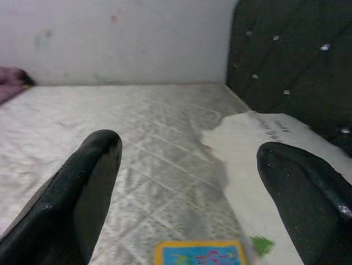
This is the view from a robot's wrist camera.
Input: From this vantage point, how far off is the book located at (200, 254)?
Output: About 18.5 in
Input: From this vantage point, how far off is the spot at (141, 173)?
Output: About 27.3 in
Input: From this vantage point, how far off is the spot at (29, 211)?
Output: About 2.3 in
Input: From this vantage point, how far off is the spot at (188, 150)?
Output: About 31.8 in
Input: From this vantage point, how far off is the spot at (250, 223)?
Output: About 17.5 in
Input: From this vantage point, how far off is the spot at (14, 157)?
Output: About 29.8 in
